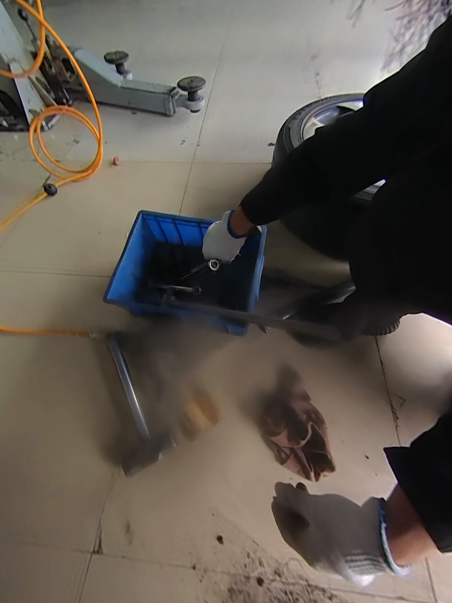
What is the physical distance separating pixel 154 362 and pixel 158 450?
174 mm

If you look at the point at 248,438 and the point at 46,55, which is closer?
the point at 248,438

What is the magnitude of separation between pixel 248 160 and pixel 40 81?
1.308 m

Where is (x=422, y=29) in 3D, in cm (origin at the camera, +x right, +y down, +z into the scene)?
(118.5, -163.9, 132.4)

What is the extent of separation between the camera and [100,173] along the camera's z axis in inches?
37.57

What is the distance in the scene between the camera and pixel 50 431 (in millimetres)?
525

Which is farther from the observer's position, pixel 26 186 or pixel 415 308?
pixel 26 186

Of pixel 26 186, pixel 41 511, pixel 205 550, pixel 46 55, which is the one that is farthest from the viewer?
pixel 46 55

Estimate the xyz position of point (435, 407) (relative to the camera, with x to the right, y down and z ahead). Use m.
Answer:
(0.482, 0.244, 0.505)

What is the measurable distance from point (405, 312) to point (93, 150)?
151.8 centimetres

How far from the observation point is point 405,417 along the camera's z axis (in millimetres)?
497

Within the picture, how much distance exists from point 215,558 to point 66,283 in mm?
774

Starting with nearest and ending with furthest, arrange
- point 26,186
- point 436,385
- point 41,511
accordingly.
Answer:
point 41,511 < point 436,385 < point 26,186

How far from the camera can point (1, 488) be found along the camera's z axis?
18.90 inches

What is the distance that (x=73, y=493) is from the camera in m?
0.456

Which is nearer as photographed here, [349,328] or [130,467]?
[130,467]

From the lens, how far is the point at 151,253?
64.3cm

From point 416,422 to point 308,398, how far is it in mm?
238

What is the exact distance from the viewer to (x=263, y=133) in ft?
3.481

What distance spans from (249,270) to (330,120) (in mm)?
584

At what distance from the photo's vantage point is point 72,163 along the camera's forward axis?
3.263 ft

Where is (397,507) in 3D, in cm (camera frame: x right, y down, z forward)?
(20.4, 24.5, 26.1)

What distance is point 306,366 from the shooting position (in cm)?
55.1
